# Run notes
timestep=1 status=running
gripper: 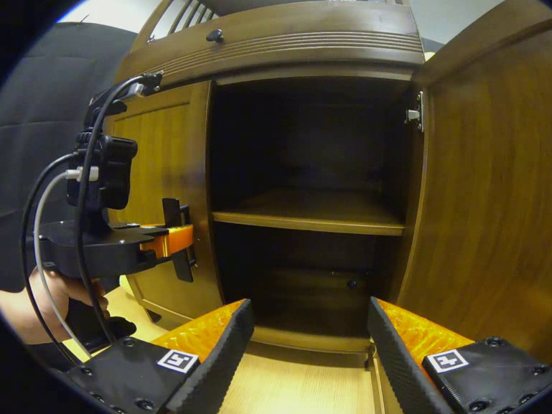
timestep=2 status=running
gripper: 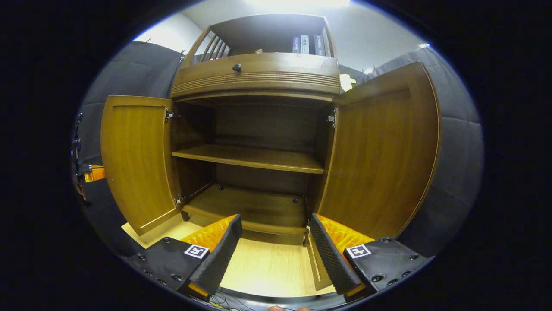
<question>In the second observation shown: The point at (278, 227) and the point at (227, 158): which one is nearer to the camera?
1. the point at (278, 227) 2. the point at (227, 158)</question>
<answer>2</answer>
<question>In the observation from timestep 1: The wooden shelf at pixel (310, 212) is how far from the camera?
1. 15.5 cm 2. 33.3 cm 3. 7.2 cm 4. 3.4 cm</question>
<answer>2</answer>
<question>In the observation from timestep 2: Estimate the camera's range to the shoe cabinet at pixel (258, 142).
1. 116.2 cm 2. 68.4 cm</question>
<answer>2</answer>
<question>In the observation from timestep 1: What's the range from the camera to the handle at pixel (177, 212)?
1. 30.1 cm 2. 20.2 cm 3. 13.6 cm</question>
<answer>1</answer>
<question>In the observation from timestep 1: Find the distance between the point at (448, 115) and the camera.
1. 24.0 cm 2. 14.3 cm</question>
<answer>2</answer>
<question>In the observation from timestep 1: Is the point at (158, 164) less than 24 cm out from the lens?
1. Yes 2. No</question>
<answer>2</answer>
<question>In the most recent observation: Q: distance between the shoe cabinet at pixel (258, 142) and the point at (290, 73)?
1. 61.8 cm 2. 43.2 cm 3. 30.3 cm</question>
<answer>2</answer>
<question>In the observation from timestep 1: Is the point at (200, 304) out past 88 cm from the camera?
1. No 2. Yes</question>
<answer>1</answer>
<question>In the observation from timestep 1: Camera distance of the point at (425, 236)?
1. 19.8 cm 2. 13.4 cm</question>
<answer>1</answer>
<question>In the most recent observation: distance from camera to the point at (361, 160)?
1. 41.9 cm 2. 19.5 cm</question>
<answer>2</answer>
